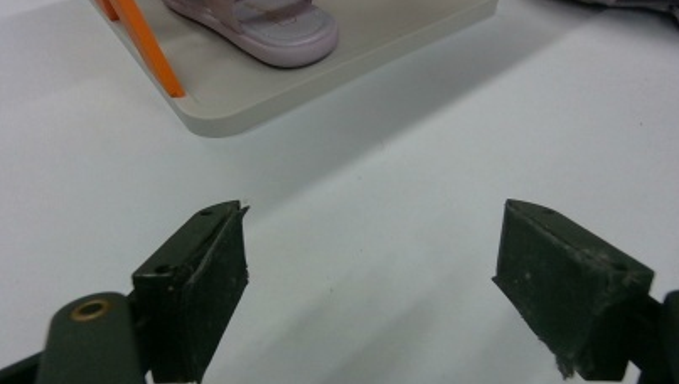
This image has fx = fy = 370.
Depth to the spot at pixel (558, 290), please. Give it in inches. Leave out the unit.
2.8
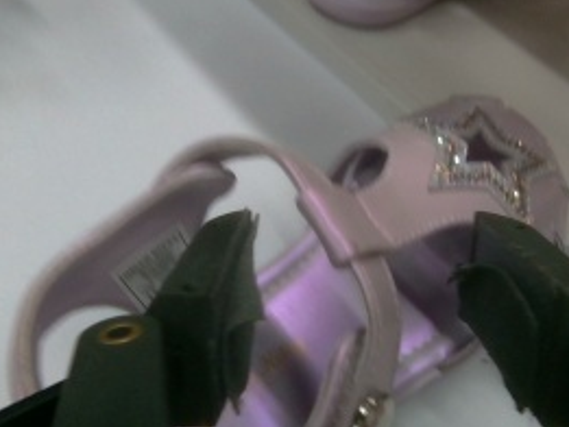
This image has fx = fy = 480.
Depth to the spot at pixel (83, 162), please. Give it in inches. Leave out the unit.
7.0
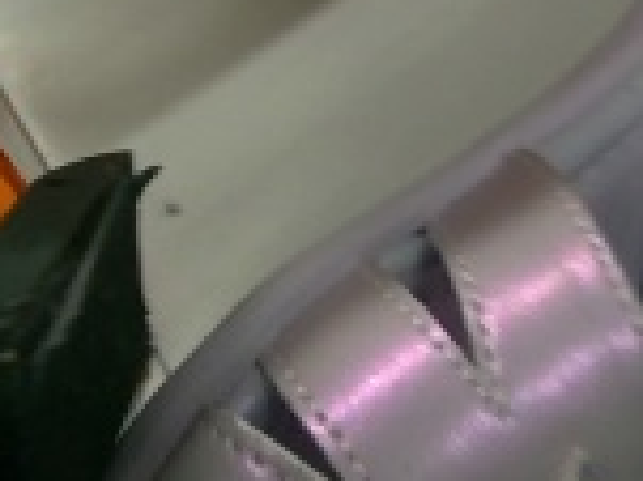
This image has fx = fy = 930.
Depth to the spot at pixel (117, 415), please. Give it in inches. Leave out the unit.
3.6
